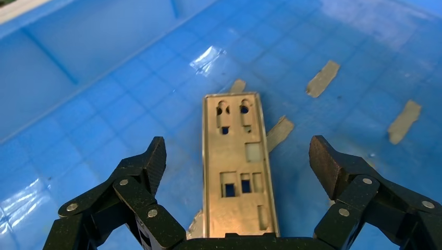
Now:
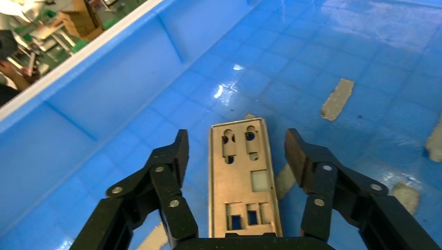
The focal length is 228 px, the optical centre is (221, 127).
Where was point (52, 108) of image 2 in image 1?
[31, 38]
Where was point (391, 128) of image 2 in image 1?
[364, 111]
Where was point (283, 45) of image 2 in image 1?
[279, 19]
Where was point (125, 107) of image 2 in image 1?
[111, 53]
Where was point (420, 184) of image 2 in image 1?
[378, 160]
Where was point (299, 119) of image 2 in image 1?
[285, 92]
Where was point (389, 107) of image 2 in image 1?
[365, 93]
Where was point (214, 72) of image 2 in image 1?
[208, 34]
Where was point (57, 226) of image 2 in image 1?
[27, 167]
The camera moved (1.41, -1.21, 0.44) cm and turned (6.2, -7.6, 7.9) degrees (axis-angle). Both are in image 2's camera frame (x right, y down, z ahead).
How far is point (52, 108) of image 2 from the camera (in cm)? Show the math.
In image 1: (31, 38)
Lens distortion: small
Corrected for the turn = (31, 38) rotated by (-6.2, 7.6, -7.9) degrees = (74, 94)
Disparity in x = 74 - 52 = 22 px
Pixels from centre = 74 - 221 = -147 px
Depth = (focal length · move right - pixels from centre · move ahead) / disparity = (228 · 1.41 - (-147) · 0.44) / 22 = (321.48 - (-64.68)) / 22 = 386.16 / 22 = 17.6 cm
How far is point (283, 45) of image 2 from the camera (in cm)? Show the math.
In image 1: (279, 19)
Lens distortion: small
Corrected for the turn = (279, 19) rotated by (-6.2, 7.6, -7.9) degrees = (295, 36)
Disparity in x = 295 - 283 = 12 px
Pixels from centre = 295 - 221 = 74 px
Depth = (focal length · move right - pixels from centre · move ahead) / disparity = (228 · 1.41 - 74 · 0.44) / 12 = (321.48 - 32.56) / 12 = 288.92 / 12 = 24.1 cm
